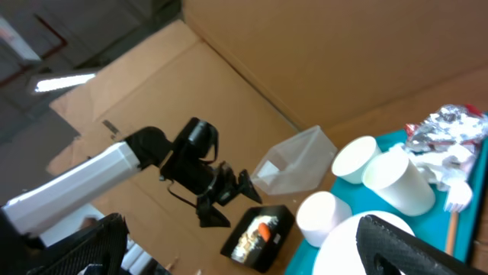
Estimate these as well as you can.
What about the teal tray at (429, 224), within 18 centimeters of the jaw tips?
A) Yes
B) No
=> B
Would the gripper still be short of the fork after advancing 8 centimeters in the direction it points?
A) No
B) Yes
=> B
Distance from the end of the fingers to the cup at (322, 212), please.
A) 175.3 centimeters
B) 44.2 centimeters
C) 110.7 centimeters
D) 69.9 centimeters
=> B
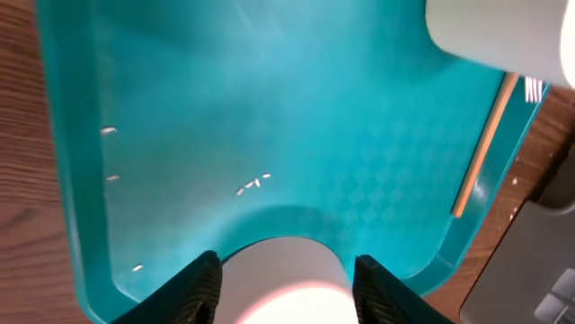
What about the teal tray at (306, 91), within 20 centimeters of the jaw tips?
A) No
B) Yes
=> B
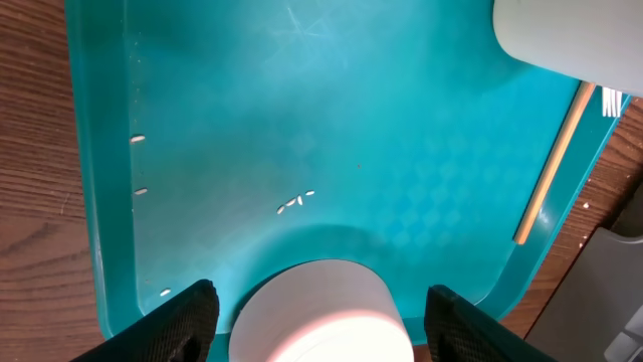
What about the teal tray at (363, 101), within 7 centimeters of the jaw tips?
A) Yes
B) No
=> B
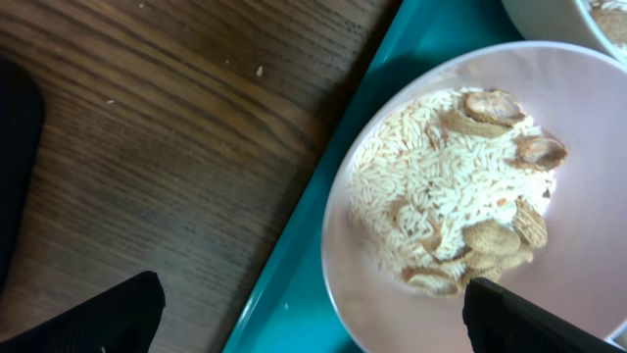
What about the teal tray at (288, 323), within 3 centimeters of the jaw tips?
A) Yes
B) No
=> B
